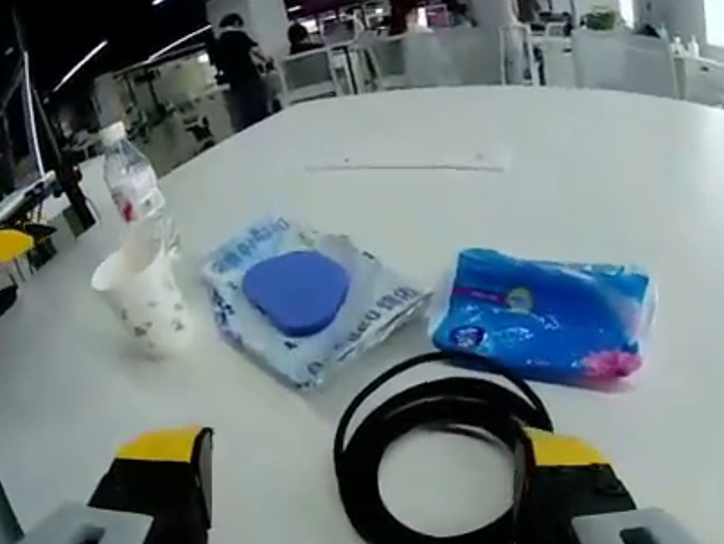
<question>Tell me if the wipes pack at pixel [306, 298] is farther away than the blue packet at pixel [543, 313].</question>
<answer>Yes</answer>
<question>Compute the depth difference, the cup at pixel [148, 302] minus the spot at [609, 372]. Give it in centimetres. Roughly is fine. Write numbers in words.</question>
<answer>Seven centimetres</answer>
<question>What's the range from the camera to the spot at [444, 469]? Give it in centimetres. Roughly is fine. Write numbers in words.</question>
<answer>Seventeen centimetres</answer>
<question>Along the viewing direction, how far away is the spot at [146, 88]? Give it in centimetres. Roughly is fine. Write numbers in words.</question>
<answer>Four hundred twenty centimetres</answer>
<question>is the spot at [631, 157] more distant from the lens than the spot at [653, 444]</question>
<answer>Yes</answer>
<question>Between the spot at [203, 61] and the spot at [268, 108], which is at greater depth?</question>
<answer>The spot at [203, 61]</answer>
<question>The cup at pixel [148, 302] to the blue packet at pixel [543, 313], how far? Give it in centimetres. Roughly is fine. Write numbers in words.</question>
<answer>Twenty-seven centimetres</answer>
